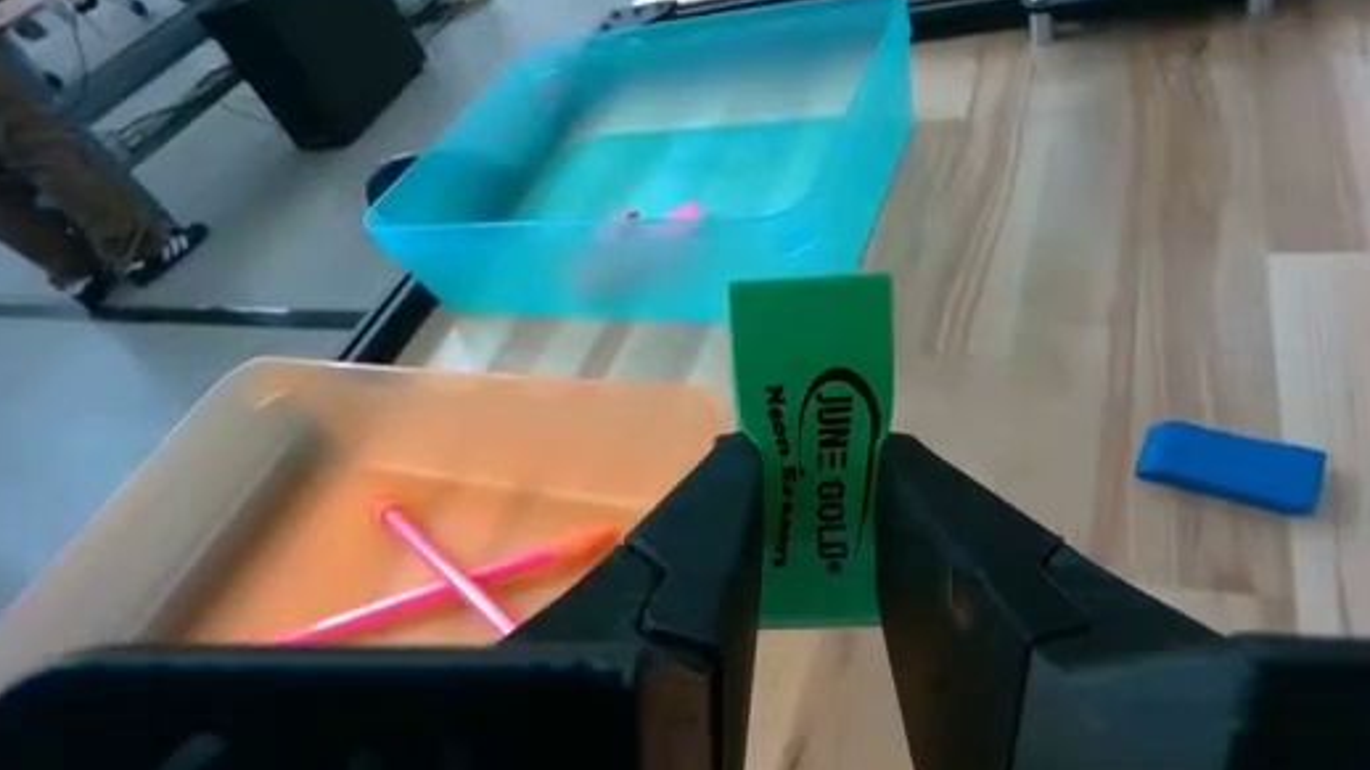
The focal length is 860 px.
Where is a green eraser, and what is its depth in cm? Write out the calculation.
Position in the image: (815, 482)
Edge pixels: (808, 279), (828, 628)
Size in the image = √((828 − 808)² + (628 − 279)²) = 350 px
True size ≈ 4.4 cm
Distance from the camera = focal length × true size / size in the image = 860 × 4.4 / 350 = 10.8 cm
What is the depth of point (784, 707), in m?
0.256
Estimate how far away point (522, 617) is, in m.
0.308
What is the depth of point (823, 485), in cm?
10.3
